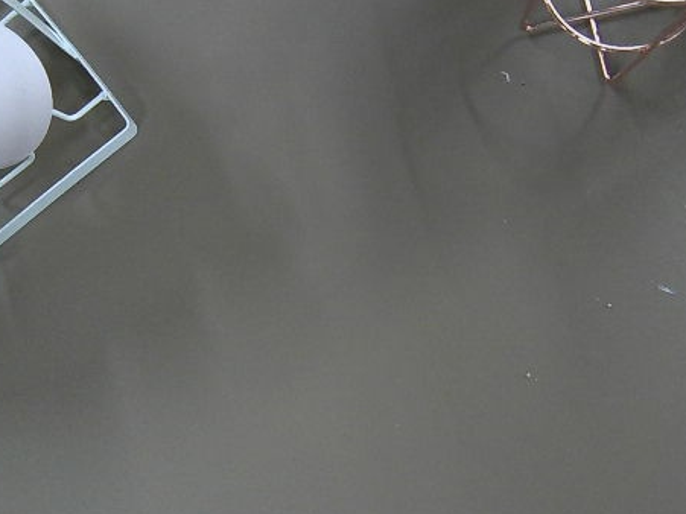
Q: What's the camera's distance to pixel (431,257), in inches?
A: Pixel (431,257) sits about 16.4 inches away.
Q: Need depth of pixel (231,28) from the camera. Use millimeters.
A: It's 435 millimeters away.
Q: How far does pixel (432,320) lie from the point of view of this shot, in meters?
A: Roughly 0.415 meters from the viewpoint.
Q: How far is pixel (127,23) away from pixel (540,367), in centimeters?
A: About 32.6 centimeters, straight-line.
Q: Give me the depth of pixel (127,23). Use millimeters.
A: The camera is 439 millimeters from pixel (127,23).
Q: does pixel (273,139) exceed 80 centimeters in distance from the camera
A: No
